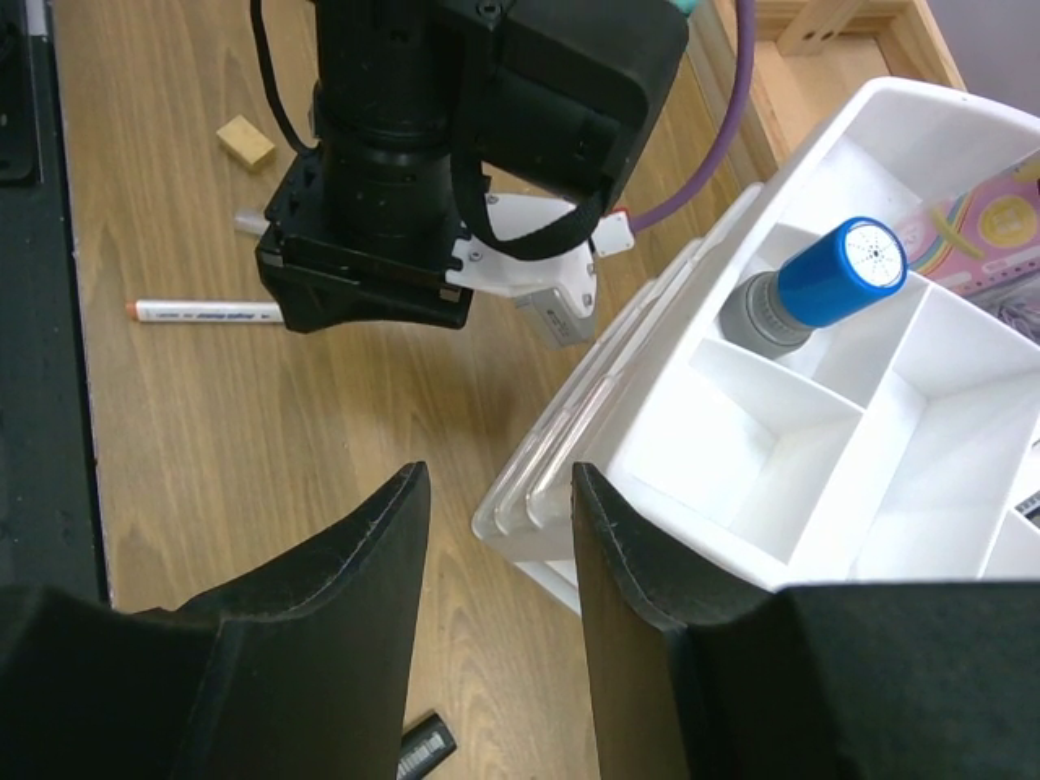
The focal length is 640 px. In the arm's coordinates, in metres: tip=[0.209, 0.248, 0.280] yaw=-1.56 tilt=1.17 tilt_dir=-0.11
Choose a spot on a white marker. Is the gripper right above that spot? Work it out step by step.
White marker: at (244, 312)
Where the gripper would land: (399, 541)
Error right in the image ~ -0.104 m
Error up in the image ~ 0.139 m
Image right, in the arm's axes = (cos(yaw), sin(yaw)) = (cos(-1.56), sin(-1.56)) = (0.011, -1.000)
Image up, in the arm's axes = (-sin(yaw), cos(yaw)) = (1.000, 0.011)
Move = error right * image right + error up * image up = -0.104 * (0.011, -1.000) + 0.139 * (1.000, 0.011) = (0.138, 0.106) m
New position = tip + move = (0.209, 0.248) + (0.138, 0.106) = (0.347, 0.354) m
Length of the move = sqrt(0.138**2 + 0.106**2) = 0.174 m
Lined up (within 0.02 m)? 0.174 >= 0.02, so no
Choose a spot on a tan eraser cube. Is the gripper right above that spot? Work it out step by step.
Tan eraser cube: at (244, 142)
Where the gripper would land: (399, 541)
Error right in the image ~ -0.115 m
Error up in the image ~ 0.258 m
Image right, in the arm's axes = (cos(yaw), sin(yaw)) = (cos(-1.56), sin(-1.56)) = (0.011, -1.000)
Image up, in the arm's axes = (-sin(yaw), cos(yaw)) = (1.000, 0.011)
Move = error right * image right + error up * image up = -0.115 * (0.011, -1.000) + 0.258 * (1.000, 0.011) = (0.257, 0.118) m
New position = tip + move = (0.209, 0.248) + (0.257, 0.118) = (0.466, 0.366) m
Length of the move = sqrt(0.257**2 + 0.118**2) = 0.283 m
Lined up (within 0.02 m)? 0.283 >= 0.02, so no
